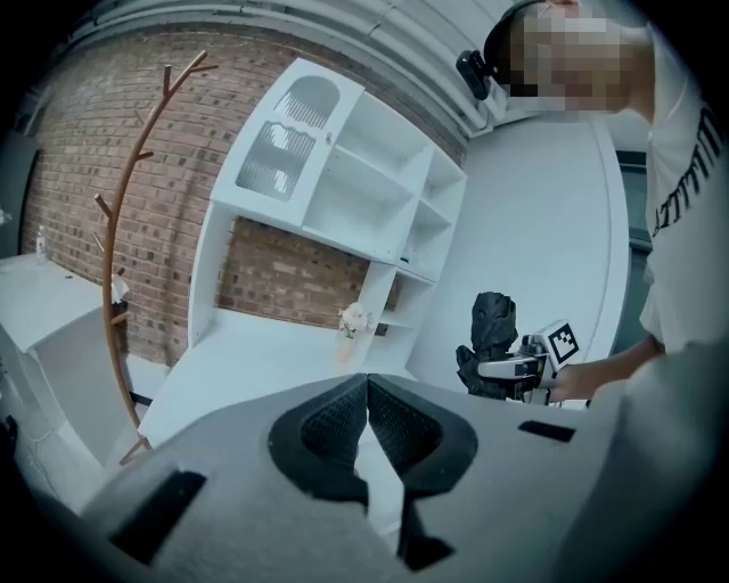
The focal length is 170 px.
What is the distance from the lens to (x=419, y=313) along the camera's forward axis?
0.88 meters

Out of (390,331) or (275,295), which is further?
(390,331)

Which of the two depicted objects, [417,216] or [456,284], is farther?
[456,284]

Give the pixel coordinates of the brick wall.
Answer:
(68, 205)

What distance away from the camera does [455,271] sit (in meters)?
1.08

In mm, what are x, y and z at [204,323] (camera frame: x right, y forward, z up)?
(-637, 538, -132)

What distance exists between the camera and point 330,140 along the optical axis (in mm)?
456

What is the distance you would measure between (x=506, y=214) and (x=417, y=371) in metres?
1.20

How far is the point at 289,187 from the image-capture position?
46.6 cm

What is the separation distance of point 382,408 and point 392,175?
101.6 centimetres

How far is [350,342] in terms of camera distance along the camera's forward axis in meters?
0.76

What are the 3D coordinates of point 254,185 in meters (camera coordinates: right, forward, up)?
(-0.325, 0.415, 0.317)

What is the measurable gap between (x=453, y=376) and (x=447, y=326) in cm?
31.6

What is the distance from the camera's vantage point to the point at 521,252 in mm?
731

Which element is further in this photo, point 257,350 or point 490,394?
point 257,350

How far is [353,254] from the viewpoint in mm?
936

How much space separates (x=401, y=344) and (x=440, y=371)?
357 mm

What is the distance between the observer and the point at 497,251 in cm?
85.3
